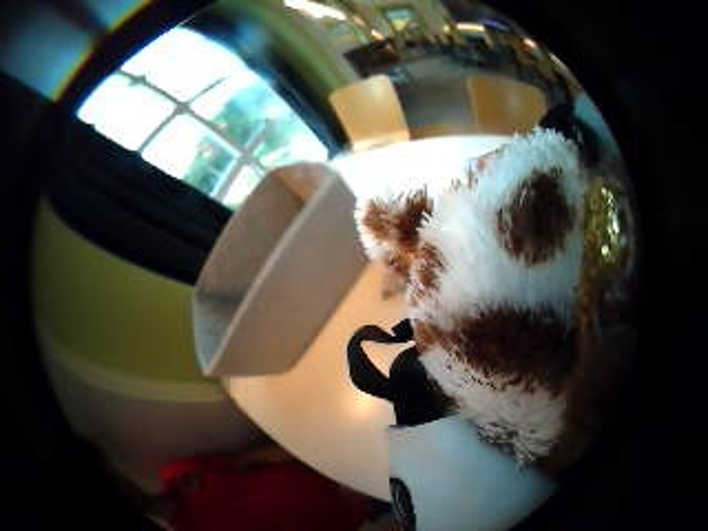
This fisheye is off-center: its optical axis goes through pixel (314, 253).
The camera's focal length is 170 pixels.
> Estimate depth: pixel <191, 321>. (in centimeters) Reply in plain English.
From the viewpoint of this photo, pixel <191, 321> is 44.0 centimeters away.
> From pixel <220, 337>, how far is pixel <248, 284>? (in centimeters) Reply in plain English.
Measured in 3D, the distance from pixel <220, 337> to pixel <248, 284> is 15.2 centimeters.
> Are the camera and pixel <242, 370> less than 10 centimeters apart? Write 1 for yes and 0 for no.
0
